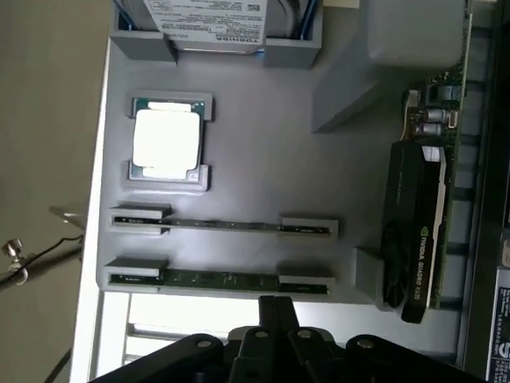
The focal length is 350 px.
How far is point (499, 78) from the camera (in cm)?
23.3
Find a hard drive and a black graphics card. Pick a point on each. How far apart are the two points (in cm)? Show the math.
Hard drive: pixel (211, 6), depth ≈ 17.5 cm
Black graphics card: pixel (413, 214), depth ≈ 16.8 cm
Gap across the image ≈ 14.4 cm
Depth gap = 17.5 - 16.8 = 0.7 cm
Straight-line distance = √(gap across the image² + depth gap²) = √(14.4² + 0.7²) = 14.4 cm
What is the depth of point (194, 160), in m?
0.226
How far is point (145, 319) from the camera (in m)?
0.243
